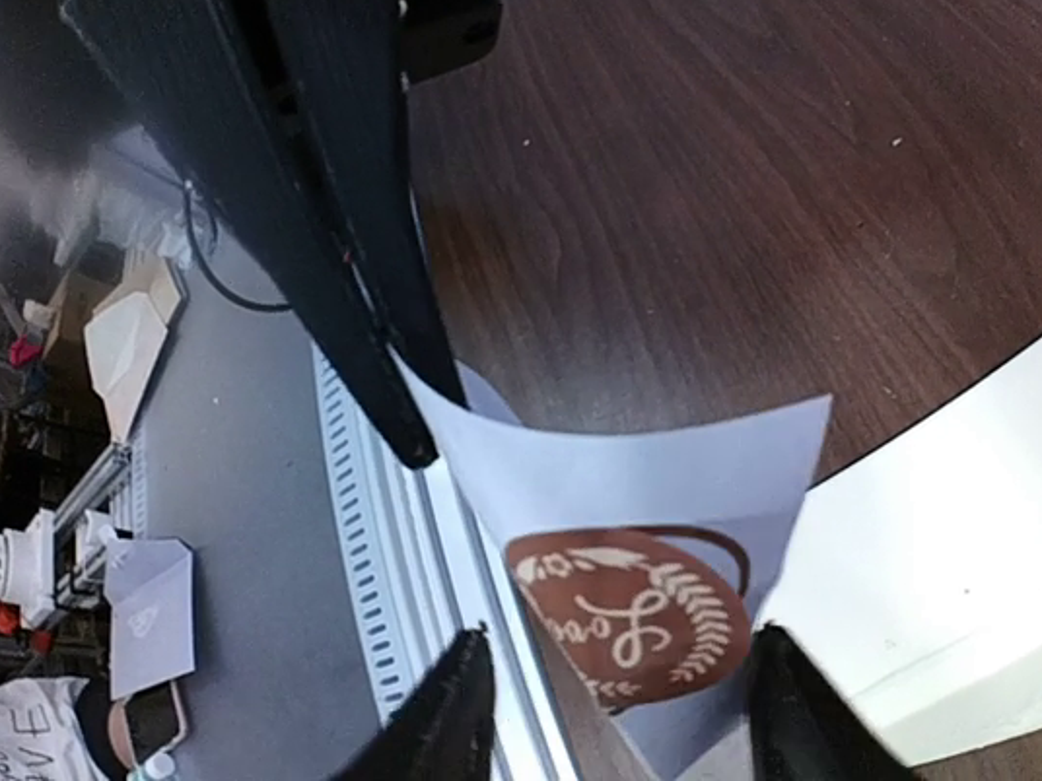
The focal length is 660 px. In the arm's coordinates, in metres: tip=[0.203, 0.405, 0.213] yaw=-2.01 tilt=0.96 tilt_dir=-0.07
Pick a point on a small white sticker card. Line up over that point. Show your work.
Small white sticker card: at (623, 471)
Going straight down, the gripper lands at: (840, 616)
Gap right in the image ≈ 0.024 m (measured in the arm's xy plane; from this camera angle, the point appears left of the landing spot)
Gap up in the image ≈ 0.020 m
Image right, in the arm's axes = (cos(yaw), sin(yaw)) = (cos(-2.01), sin(-2.01)) = (-0.425, -0.905)
Image up, in the arm's axes = (-sin(yaw), cos(yaw)) = (0.905, -0.425)
Move = gap right × image right + gap up × image up = 0.024 × (-0.425, -0.905) + 0.020 × (0.905, -0.425) = (0.008, -0.030) m
Goal = tip + move = (0.203, 0.405) + (0.008, -0.030) = (0.211, 0.375) m
Distance to move = √(0.008² + (-0.030)²) = 0.031 m
Lined up to begin with (within 0.02 m)? 0.031 ≥ 0.02, so no
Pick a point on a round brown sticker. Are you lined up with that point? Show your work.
Round brown sticker: at (626, 616)
Going straight down, the gripper lands at: (840, 616)
Gap right in the image ≈ 0.019 m (measured in the arm's xy plane; from this camera angle, the point appears left of the landing spot)
Gap up in the image ≈ 0.008 m
Image right, in the arm's axes = (cos(yaw), sin(yaw)) = (cos(-2.01), sin(-2.01)) = (-0.425, -0.905)
Image up, in the arm's axes = (-sin(yaw), cos(yaw)) = (0.905, -0.425)
Move = gap right × image right + gap up × image up = 0.019 × (-0.425, -0.905) + 0.008 × (0.905, -0.425) = (-0.001, -0.021) m
Goal = tip + move = (0.203, 0.405) + (-0.001, -0.021) = (0.202, 0.384) m
Distance to move = √((-0.001)² + (-0.021)²) = 0.021 m
Lined up (within 0.02 m)? 0.021 ≥ 0.02, so no
